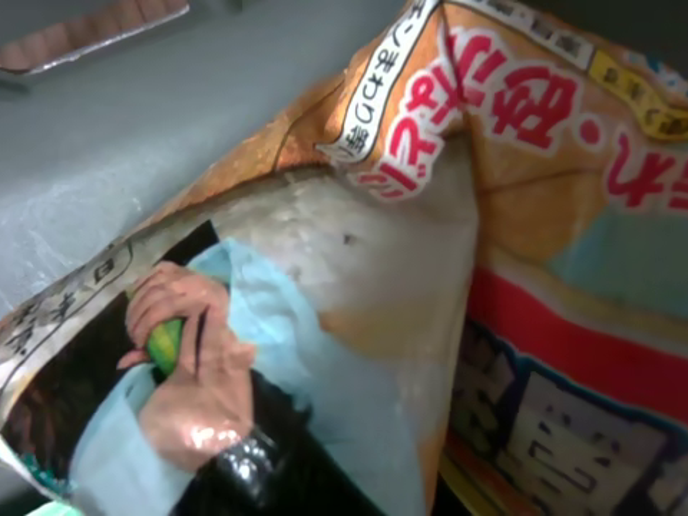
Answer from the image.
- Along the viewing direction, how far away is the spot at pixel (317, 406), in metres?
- About 0.063 metres.
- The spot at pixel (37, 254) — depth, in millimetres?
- Estimated at 94 millimetres.
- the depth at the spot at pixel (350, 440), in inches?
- It's 2.5 inches away.
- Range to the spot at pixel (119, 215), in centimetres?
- The depth is 9.4 centimetres.
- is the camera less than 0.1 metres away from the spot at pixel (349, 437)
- Yes
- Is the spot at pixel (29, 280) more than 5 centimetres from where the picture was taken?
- Yes
